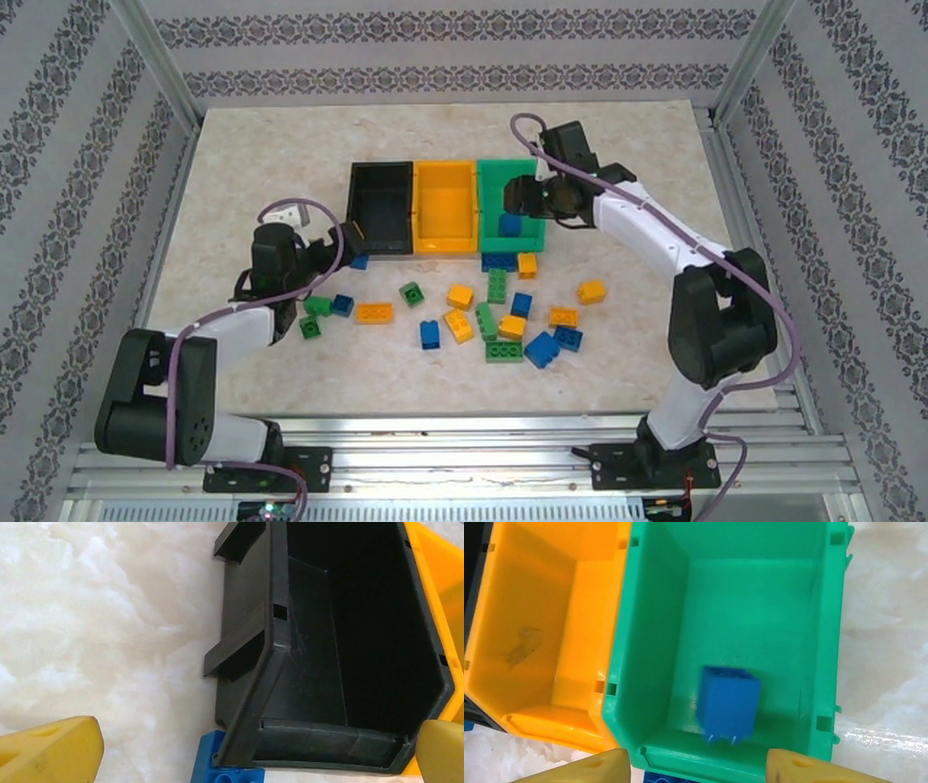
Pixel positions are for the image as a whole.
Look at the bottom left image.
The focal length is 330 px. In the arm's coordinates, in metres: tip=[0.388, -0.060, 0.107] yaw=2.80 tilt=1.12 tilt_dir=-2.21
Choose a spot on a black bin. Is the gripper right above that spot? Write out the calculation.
Black bin: pixel (346, 621)
Spot straight below the gripper: (158, 773)
Error right in the picture ≈ 0.123 m
Error up in the picture ≈ 0.117 m
Picture right, in the arm's axes = (cos(yaw), sin(yaw)) = (cos(2.80), sin(2.80)) = (-0.942, 0.335)
Picture up, in the arm's axes = (-sin(yaw), cos(yaw)) = (-0.335, -0.942)
Move = error right × picture right + error up × picture up = 0.123 × (-0.942, 0.335) + 0.117 × (-0.335, -0.942) = (-0.155, -0.069) m
New position = tip + move = (0.388, -0.060) + (-0.155, -0.069) = (0.233, -0.129) m
Distance to move = √((-0.155)² + (-0.069)²) = 0.170 m
Lined up (within 0.02 m)? 0.170 ≥ 0.02, so no
